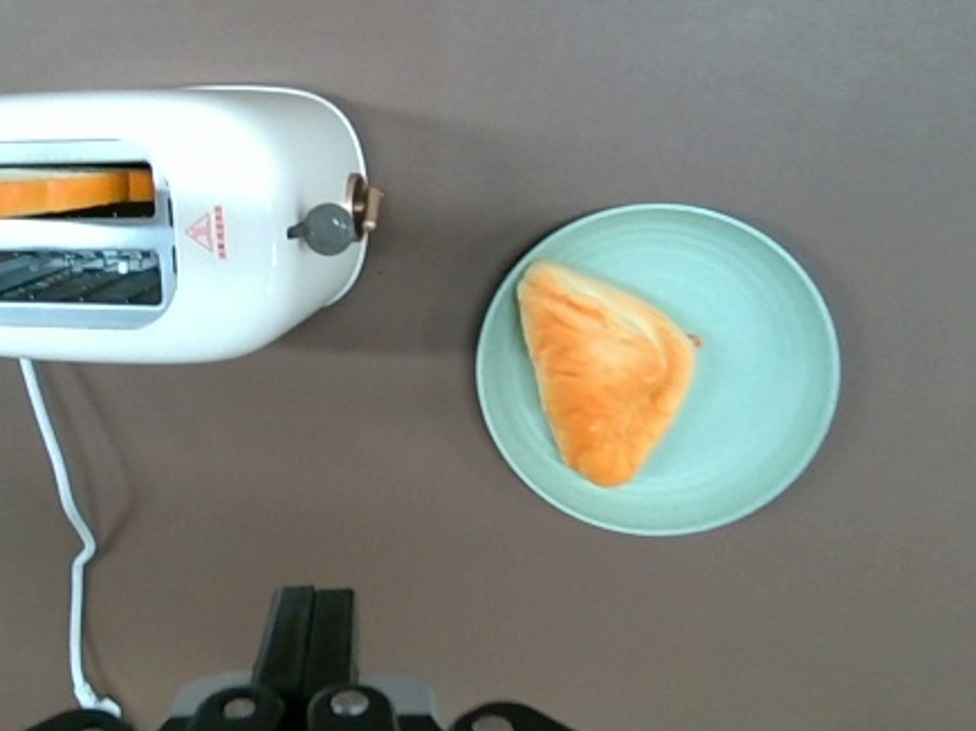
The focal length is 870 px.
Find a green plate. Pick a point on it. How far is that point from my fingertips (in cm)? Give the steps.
Where the fingertips would meet: pixel (323, 615), depth ≈ 15.5 cm
Green plate: pixel (754, 422), depth ≈ 50.6 cm
Ahead = object depth - fingertip depth = 50.6 - 15.5 = 35.1 cm
Right of the fingertips ≈ 23.1 cm
Down from the fingertips ≈ 0.8 cm
Straight-line distance = sqrt(ahead^2 + right^2 + down^2) = sqrt(35.1^2 + 23.1^2 + 0.8^2) = 42.0 cm
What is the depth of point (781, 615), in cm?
53.6
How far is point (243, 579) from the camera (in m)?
0.622
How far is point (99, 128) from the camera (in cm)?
39.4
